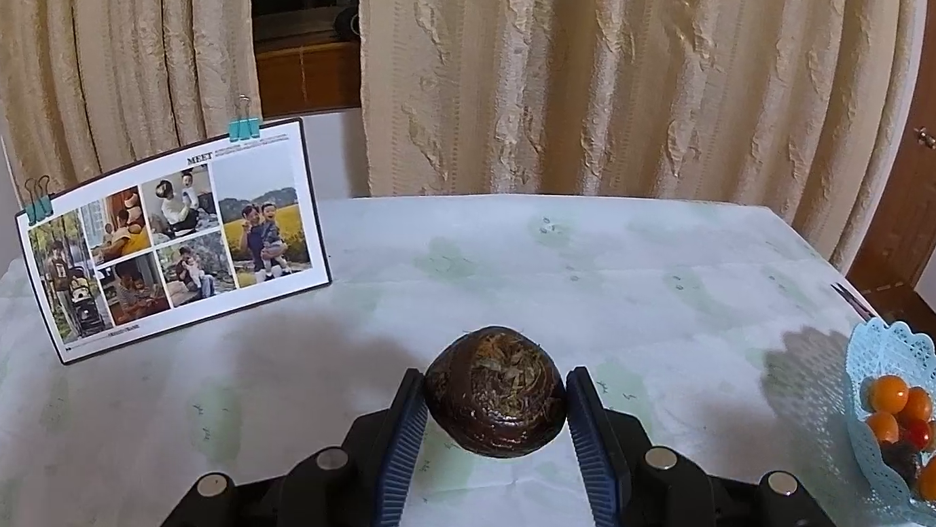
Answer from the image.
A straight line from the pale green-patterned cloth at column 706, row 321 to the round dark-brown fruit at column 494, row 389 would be 28.5 centimeters long.
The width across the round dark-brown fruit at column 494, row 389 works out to 3.8 centimeters.
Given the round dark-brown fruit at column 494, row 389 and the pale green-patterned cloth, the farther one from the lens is the pale green-patterned cloth.
